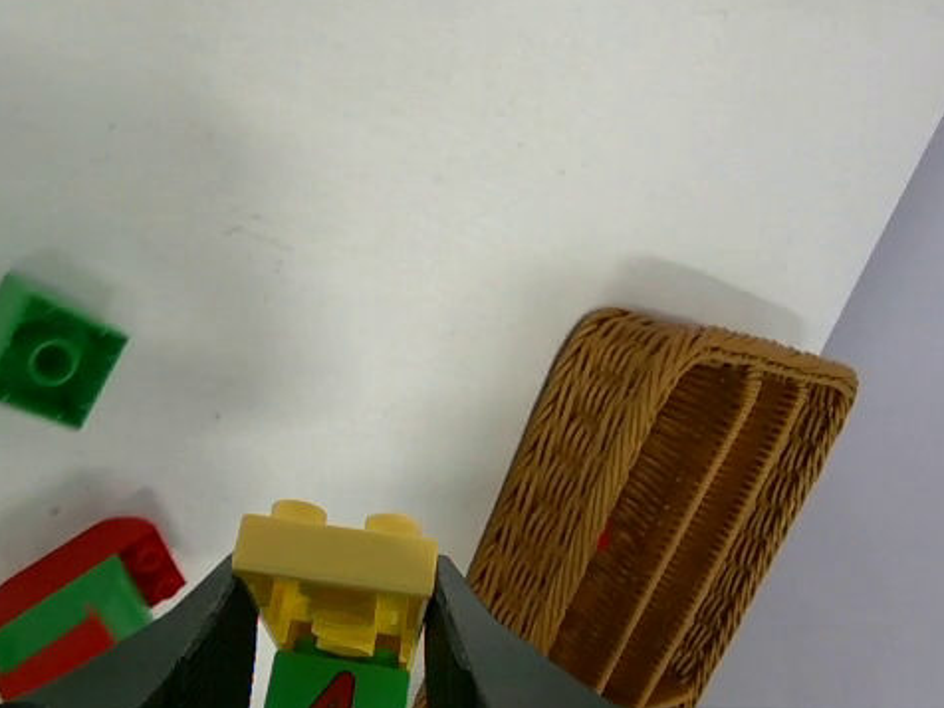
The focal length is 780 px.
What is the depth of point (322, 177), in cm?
26.2
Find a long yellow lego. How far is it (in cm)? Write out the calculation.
Position in the image: (342, 586)
Edges: (234, 565), (430, 595)
Span in the image = √((430 − 234)² + (595 − 565)²) = 198 px
Actual span ≈ 3.2 cm
Distance = focal length × actual span / span in the image = 780 × 3.2 / 198 = 12.6 cm
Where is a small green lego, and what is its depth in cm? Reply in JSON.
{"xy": [104, 593], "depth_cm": 24.3}
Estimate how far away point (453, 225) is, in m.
0.31
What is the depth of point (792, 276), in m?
0.53
